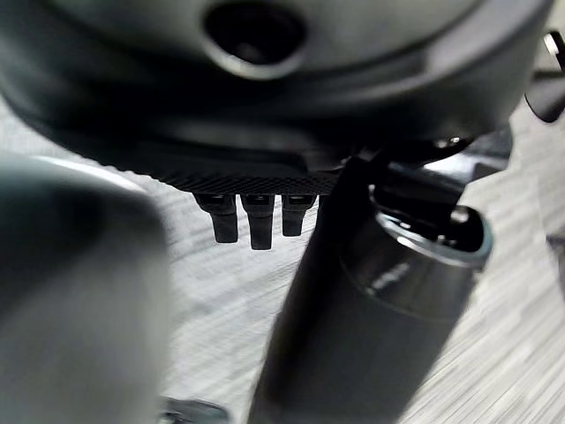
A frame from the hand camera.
Compare point [207, 352] with point [376, 245]: which one is closer to the camera?
A. point [376, 245]
B. point [207, 352]
A
Checking: how far is point [312, 381] from my camera right now?
A. 2.4 centimeters
B. 7.4 centimeters
C. 13.0 centimeters
D. 4.2 centimeters
B
From the camera, how far is point [299, 170]?
A. 3.8 centimeters
B. 2.2 centimeters
C. 6.6 centimeters
C
What's the depth to point [473, 220]?
A. 11.1 centimeters
B. 6.2 centimeters
C. 19.8 centimeters
B
does point [439, 342] sit further than 10 centimeters away from the lens
A. No
B. Yes
A
At what distance from the camera does point [274, 153] appear?
A. 3.3 centimeters
B. 5.9 centimeters
C. 10.6 centimeters
D. 1.8 centimeters
B
What's the straight distance from point [473, 220] over to point [207, 352]?
A. 163.8 centimeters
B. 34.2 centimeters
C. 97.2 centimeters
D. 57.7 centimeters
D
